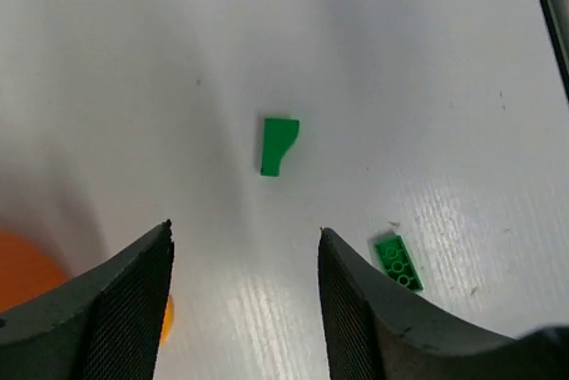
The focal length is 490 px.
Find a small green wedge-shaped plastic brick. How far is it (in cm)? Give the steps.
Pixel: (278, 146)
Endpoints: (278, 174), (281, 116)
Size in pixels = sqrt((281 - 278)^2 + (174 - 116)^2) = 58 px
Physical size ≈ 3.1 cm
Distance = focal length * physical size / size in pixels = 490 * 3.1 / 58 = 26.2 cm
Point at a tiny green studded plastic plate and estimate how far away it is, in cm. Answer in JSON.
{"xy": [399, 261], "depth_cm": 26.9}
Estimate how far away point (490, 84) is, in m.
0.271
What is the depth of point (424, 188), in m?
0.275
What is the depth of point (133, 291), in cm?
10.8
